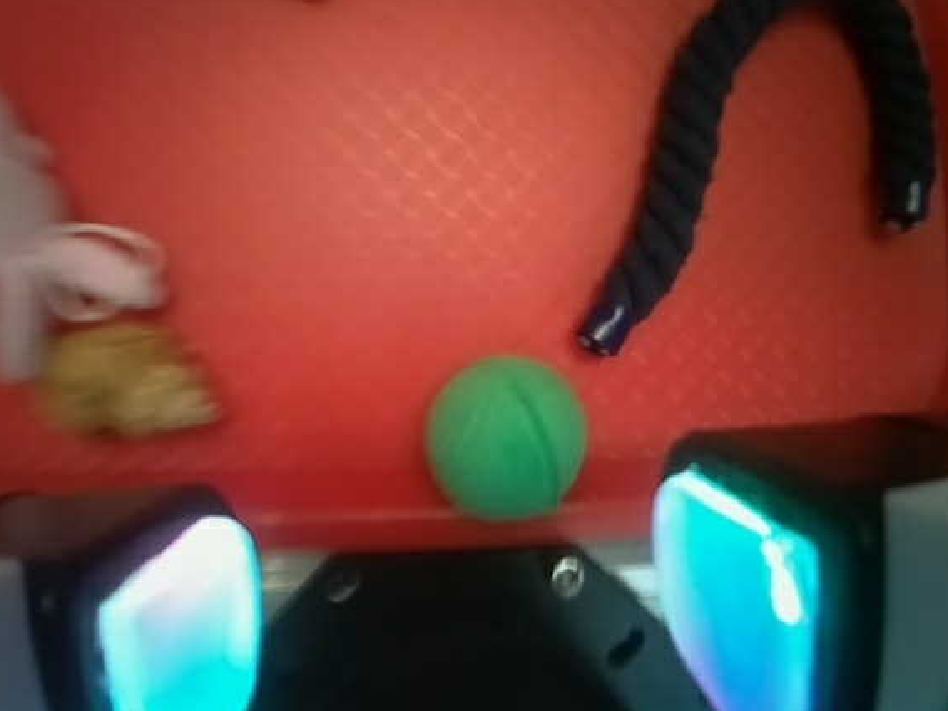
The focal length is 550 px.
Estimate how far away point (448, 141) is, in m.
0.16
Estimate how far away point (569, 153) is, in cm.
16.6
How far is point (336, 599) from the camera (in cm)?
14.0
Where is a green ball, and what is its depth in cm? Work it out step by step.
Pixel: (507, 435)
Endpoints: (507, 357), (507, 521)
Size in the image = 521 - 357 = 164 px
True size: about 4.2 cm
Distance from the camera = focal length * true size / size in the image = 550 * 4.2 / 164 = 14.1 cm
